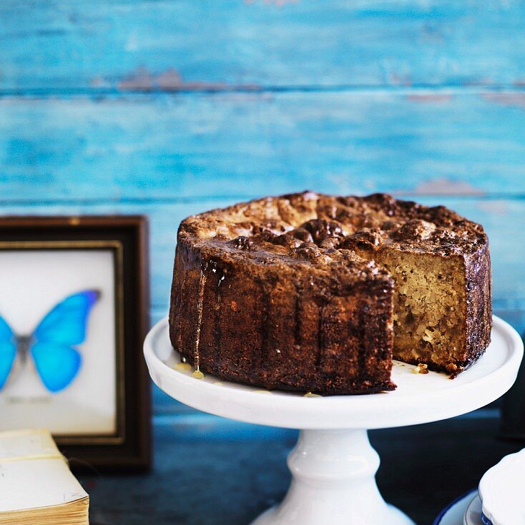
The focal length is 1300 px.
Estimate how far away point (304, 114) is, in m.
1.164
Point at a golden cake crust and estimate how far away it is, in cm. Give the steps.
Pixel: (328, 290)
Edges: (172, 295), (488, 287)
Apparent size = sqrt((488 - 172)**2 + (295 - 287)**2) = 316 px
Real size ~ 22.3 cm
Depth = focal length * real size / apparent size = 1300 * 22.3 / 316 = 91.7 cm
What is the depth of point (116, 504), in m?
1.068
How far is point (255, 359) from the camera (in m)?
0.888
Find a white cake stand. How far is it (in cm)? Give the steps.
Pixel: (339, 458)
Edges: (163, 389), (512, 383)
Apparent size = sqrt((512 - 163)**2 + (389 - 383)**2) = 349 px
Real size ~ 25.5 cm
Depth = focal length * real size / apparent size = 1300 * 25.5 / 349 = 95.0 cm
